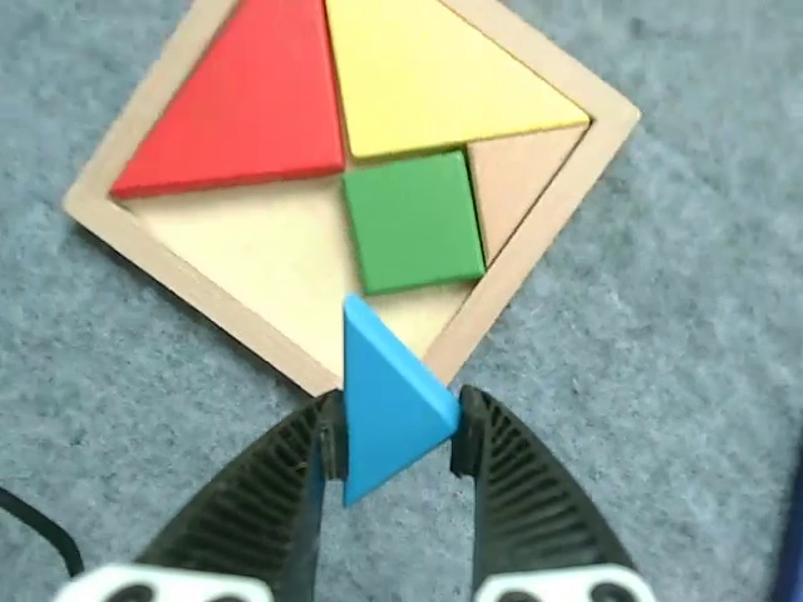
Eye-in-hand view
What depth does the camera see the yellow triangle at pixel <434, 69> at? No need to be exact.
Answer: ~16 cm
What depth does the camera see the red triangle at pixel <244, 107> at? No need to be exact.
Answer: ~16 cm
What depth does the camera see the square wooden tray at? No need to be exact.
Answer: ~16 cm
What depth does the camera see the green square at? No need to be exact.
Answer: ~16 cm
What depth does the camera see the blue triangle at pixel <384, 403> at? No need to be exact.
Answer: ~11 cm
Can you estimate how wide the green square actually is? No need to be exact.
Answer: ~4 cm
